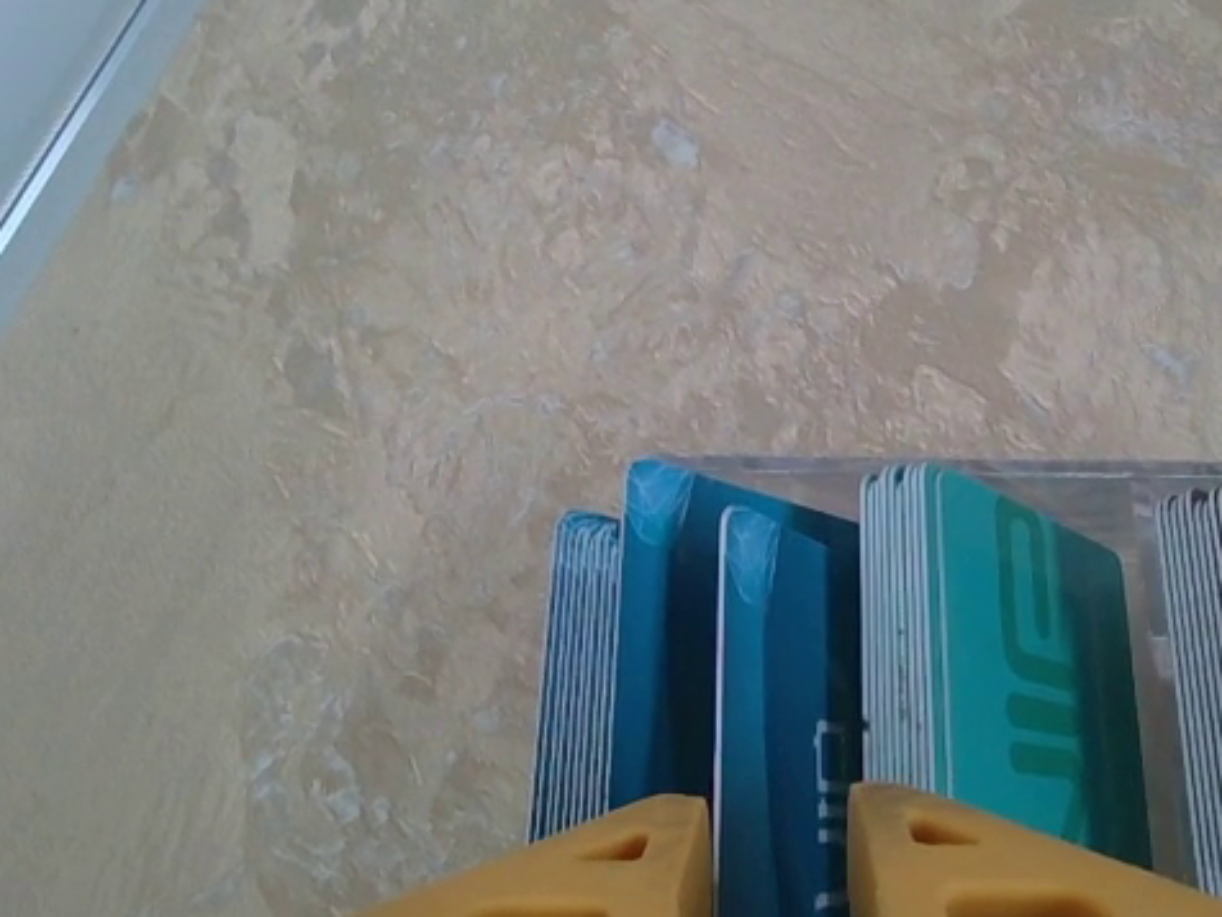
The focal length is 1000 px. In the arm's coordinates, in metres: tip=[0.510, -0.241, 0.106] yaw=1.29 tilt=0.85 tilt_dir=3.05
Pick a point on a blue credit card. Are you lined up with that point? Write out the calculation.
Blue credit card: at (786, 681)
Spot straight below the gripper: (781, 830)
Offset right in the image ≈ 0.000 m
Offset up in the image ≈ 0.016 m
Image right, in the arm's axes = (cos(yaw), sin(yaw)) = (cos(1.29), sin(1.29)) = (0.277, 0.961)
Image up, in the arm's axes = (-sin(yaw), cos(yaw)) = (-0.961, 0.277)
Move = offset right × image right + offset up × image up = 0.000 × (0.277, 0.961) + 0.016 × (-0.961, 0.277) = (-0.015, 0.004) m
Target = tip + move = (0.510, -0.241) + (-0.015, 0.004) = (0.495, -0.237) m
Length of the move = √((-0.015)² + 0.004²) = 0.016 m
Lined up (within 0.02 m)? 0.016 < 0.02, so yes
